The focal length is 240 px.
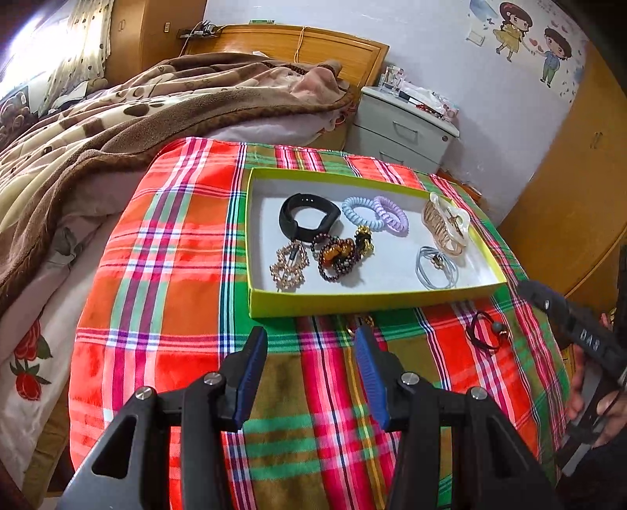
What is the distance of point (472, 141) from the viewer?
954mm

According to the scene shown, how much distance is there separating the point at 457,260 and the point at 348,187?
16.2 cm

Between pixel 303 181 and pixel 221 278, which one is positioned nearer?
pixel 221 278

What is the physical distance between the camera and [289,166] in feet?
0.96

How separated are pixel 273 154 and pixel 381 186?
6.19 inches

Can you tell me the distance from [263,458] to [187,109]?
1.744ft

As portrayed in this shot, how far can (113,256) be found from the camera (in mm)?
157

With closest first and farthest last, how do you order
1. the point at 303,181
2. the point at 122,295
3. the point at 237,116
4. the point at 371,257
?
the point at 122,295 < the point at 371,257 < the point at 303,181 < the point at 237,116

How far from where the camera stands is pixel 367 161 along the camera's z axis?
358 millimetres

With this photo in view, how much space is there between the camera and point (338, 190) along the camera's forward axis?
0.855ft

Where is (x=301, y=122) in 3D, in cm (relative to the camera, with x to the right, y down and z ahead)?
(-2.4, -38.6, 55.1)

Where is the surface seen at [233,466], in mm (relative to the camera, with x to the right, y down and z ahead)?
(-44, 112, 98)

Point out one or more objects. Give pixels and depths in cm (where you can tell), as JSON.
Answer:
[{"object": "grey nightstand", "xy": [404, 125], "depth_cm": 73.1}, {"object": "gold ring", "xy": [363, 321]}, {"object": "black cord bracelet", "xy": [485, 331]}, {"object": "brown blanket", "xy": [116, 113]}, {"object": "plaid cloth", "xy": [163, 252], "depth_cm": 17.3}, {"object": "wooden cabinet", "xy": [568, 188]}]

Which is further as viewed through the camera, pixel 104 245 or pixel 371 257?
pixel 104 245

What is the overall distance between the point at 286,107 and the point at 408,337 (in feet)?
1.85

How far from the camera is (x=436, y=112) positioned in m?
0.73

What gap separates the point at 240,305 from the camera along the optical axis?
16.4cm

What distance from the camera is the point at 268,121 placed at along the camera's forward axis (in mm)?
473
